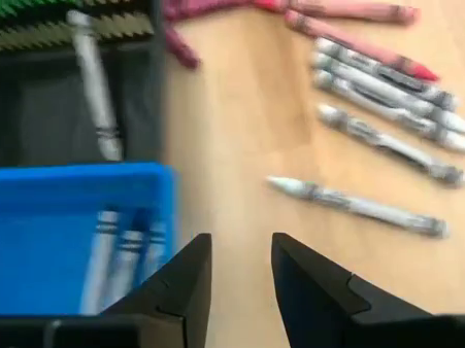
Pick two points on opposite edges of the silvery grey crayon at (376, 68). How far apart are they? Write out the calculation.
Real size: about 8.2 cm
Edge pixels: (317, 41), (456, 105)
Size in pixels = sqrt((456 - 317)^2 + (105 - 41)^2) = 153 px
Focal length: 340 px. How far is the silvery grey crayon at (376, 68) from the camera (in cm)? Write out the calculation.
Distance = focal length * real size / size in pixels = 340 * 8.2 / 153 = 18.2 cm
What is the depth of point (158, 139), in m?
0.16
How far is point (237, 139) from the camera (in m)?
0.19
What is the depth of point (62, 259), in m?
0.19
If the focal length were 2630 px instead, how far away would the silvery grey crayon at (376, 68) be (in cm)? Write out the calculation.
Distance = focal length * real size / size in pixels = 2630 * 8.2 / 153 = 141.0 cm
